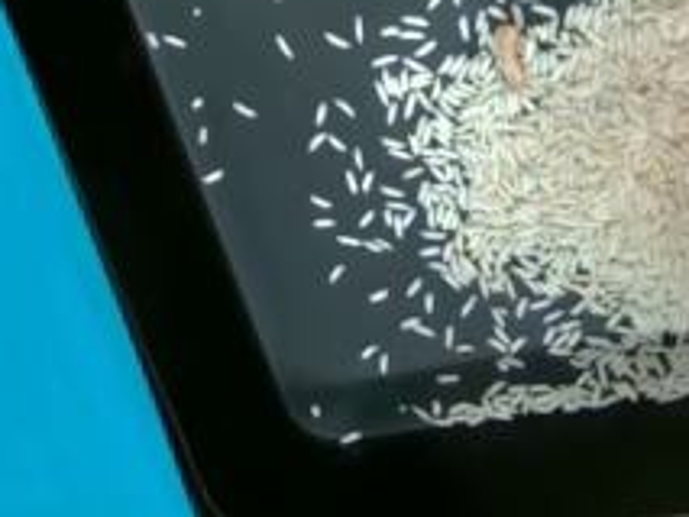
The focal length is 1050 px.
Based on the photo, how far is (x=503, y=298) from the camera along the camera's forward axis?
28.1 centimetres

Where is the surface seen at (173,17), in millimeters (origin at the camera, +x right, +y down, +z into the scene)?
(-46, -64, 275)

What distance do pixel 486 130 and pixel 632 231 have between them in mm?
43

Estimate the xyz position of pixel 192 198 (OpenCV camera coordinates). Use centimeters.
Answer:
(-4.3, -1.7, 29.3)

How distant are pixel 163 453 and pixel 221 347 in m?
0.052

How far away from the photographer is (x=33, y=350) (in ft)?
1.093

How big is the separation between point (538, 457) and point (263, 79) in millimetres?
124

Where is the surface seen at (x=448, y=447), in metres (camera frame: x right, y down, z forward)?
(0.028, 0.053, 0.299)

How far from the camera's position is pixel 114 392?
1.084 ft

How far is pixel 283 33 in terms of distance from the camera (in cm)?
26.8

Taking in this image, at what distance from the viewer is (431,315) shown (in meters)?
0.288

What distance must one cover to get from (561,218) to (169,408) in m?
0.114

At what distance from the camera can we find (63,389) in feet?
1.102

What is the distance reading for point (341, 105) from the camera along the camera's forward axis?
27.1 centimetres

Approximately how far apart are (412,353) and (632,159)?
8.2 centimetres

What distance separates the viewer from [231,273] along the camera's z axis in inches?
11.82

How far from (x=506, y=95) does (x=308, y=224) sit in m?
0.065

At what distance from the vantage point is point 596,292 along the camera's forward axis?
0.273m
